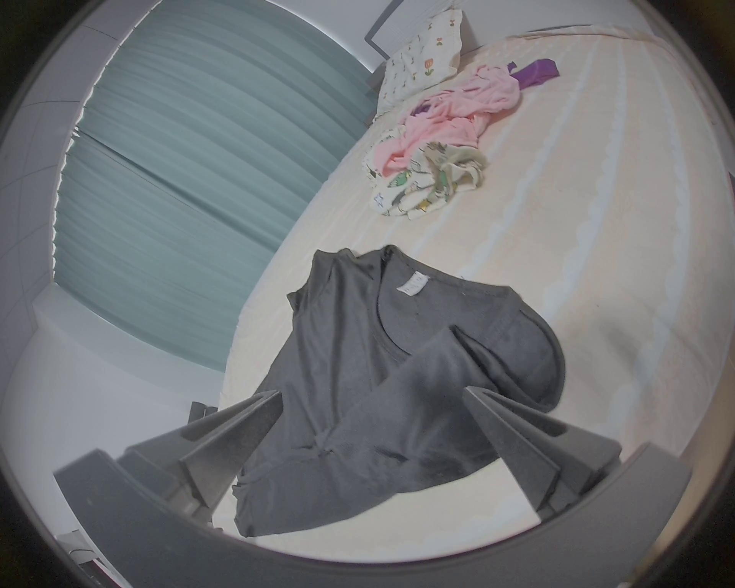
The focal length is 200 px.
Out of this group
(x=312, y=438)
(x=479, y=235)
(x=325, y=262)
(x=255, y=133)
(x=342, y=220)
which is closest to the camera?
(x=479, y=235)

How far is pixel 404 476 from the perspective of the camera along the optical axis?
0.12 m

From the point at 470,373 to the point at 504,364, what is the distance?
0.080 feet

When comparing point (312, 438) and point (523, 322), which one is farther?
point (312, 438)

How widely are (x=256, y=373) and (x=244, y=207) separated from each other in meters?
1.38

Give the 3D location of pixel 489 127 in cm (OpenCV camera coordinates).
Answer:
(19.3, -26.2, 22.4)

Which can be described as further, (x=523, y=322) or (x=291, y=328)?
(x=291, y=328)

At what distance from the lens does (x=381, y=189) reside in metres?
0.30

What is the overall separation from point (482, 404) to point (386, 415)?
10.3 centimetres

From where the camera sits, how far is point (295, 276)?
568 millimetres

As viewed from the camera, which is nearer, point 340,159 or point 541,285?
point 541,285

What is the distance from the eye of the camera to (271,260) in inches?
48.81

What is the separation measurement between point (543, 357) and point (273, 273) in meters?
1.04

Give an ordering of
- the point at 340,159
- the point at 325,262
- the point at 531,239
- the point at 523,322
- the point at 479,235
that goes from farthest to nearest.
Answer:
the point at 340,159 → the point at 325,262 → the point at 479,235 → the point at 531,239 → the point at 523,322

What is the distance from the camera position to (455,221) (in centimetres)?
20.9

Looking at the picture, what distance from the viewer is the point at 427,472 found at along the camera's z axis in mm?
109

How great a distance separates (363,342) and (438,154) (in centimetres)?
23.8

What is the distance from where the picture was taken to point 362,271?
29.0 cm

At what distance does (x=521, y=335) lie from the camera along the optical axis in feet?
0.37

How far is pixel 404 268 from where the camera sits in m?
0.23

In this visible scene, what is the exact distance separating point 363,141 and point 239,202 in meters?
1.03

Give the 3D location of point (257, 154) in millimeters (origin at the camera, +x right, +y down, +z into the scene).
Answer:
(-794, -1017, 1148)

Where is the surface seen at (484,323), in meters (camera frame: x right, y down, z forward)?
(0.090, 0.022, 0.138)
